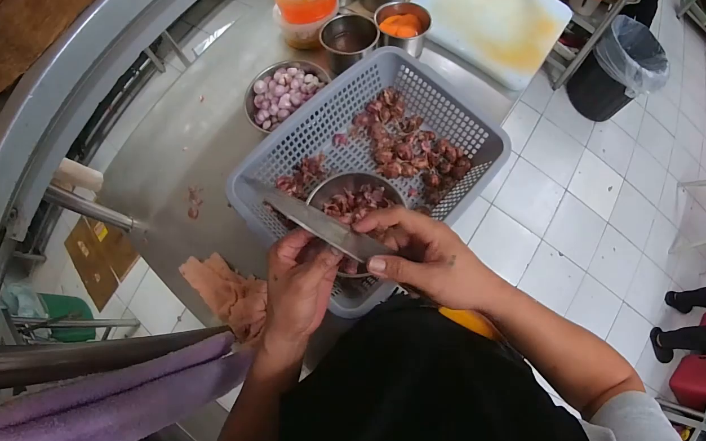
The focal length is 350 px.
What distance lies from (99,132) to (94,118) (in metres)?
0.17

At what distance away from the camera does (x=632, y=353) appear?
1175 millimetres

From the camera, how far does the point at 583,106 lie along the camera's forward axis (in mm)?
1415

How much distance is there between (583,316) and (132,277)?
84.26 inches

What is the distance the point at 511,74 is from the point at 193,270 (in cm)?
77.7

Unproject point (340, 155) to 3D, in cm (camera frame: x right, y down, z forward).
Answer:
(-2.5, -12.2, 64.7)

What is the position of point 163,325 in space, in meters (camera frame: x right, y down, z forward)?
(-0.888, 0.478, 1.373)

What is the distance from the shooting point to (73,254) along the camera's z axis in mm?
1427

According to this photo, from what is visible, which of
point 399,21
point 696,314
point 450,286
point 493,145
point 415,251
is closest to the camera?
point 450,286

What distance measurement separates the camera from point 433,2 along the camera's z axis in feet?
2.34

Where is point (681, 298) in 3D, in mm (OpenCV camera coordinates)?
(1690, 420, 1150)

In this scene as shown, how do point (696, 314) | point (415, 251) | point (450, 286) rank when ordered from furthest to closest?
point (696, 314) → point (415, 251) → point (450, 286)

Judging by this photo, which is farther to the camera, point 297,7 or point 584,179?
point 584,179

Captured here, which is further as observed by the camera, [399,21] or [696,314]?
[696,314]

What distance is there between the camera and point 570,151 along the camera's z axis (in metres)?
1.45

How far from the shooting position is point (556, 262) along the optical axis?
1360 mm

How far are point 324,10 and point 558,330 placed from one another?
0.69 m

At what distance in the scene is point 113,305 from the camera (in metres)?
1.39

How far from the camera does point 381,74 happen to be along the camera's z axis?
61.6 cm

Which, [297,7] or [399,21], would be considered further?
[399,21]

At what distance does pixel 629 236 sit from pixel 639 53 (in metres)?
0.93

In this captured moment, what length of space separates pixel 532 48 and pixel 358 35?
409 mm

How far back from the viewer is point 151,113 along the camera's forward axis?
2.274 ft
